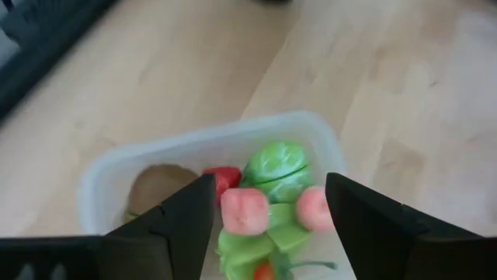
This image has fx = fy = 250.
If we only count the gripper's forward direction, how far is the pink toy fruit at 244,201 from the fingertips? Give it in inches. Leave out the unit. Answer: 1.6
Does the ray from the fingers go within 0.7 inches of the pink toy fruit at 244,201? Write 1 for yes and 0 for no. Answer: 0
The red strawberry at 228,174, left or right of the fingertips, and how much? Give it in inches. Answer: 1.0 left
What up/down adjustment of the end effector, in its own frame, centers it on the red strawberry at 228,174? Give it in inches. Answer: 1.0 down
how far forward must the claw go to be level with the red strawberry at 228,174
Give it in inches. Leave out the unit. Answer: 2.4
